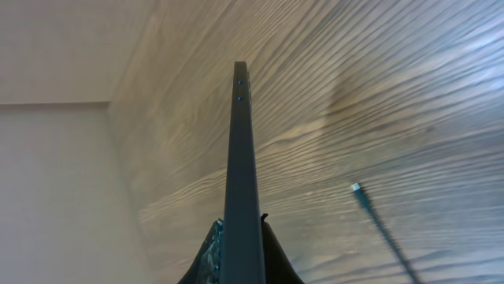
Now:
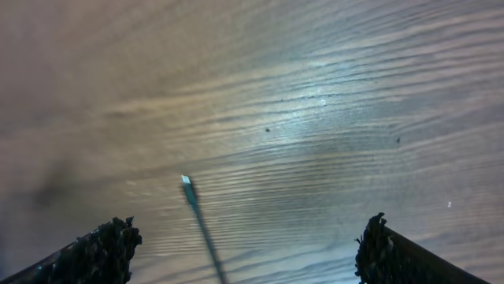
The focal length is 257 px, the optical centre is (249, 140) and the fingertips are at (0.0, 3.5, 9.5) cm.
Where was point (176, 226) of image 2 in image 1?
[356, 227]
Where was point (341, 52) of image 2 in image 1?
out of view
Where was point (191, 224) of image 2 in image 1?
[369, 225]
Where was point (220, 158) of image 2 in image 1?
[384, 164]
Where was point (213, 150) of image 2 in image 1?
[376, 157]
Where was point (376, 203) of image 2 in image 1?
out of view
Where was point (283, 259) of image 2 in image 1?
[485, 262]
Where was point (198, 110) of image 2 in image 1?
[352, 124]
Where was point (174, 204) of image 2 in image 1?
[349, 208]
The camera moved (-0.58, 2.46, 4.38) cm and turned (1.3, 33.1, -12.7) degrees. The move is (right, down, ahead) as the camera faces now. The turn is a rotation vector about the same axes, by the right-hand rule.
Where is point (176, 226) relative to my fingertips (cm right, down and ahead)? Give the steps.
Same point in image 1: (356, 227)
Lens distortion: small
Corrected for the turn = (356, 227) rotated by (-1.3, -33.1, 12.7) degrees = (181, 234)
Disparity in y = 234 - 226 = 8 px, too small to triangulate
Depth by eye: about 25.3 cm
Right of the camera = (x - centre x) * depth / focal length = (176 - 249) * 25.3 / 257 = -7.2 cm
Down from the camera = (y - centre y) * depth / focal length = (226 - 140) * 25.3 / 257 = 8.5 cm
From the fingertips = (right, down, depth) - fingertips = (-7.2, 8.5, 25.3) - (0.0, 3.5, 9.5) = (-7.2, 5.0, 15.8) cm
If I closed now, would that point be between the fingertips? no
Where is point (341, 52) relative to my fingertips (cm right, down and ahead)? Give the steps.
Same point in image 1: out of view, so can't triangulate
Depth by eye: about 21.3 cm
Right of the camera = (x - centre x) * depth / focal length = (341 - 249) * 21.3 / 257 = 7.6 cm
Down from the camera = (y - centre y) * depth / focal length = (52 - 140) * 21.3 / 257 = -7.3 cm
From the fingertips = (right, down, depth) - fingertips = (7.6, -7.3, 21.3) - (0.0, 3.5, 9.5) = (7.6, -10.8, 11.8) cm
If I closed now, would that point be between the fingertips? no
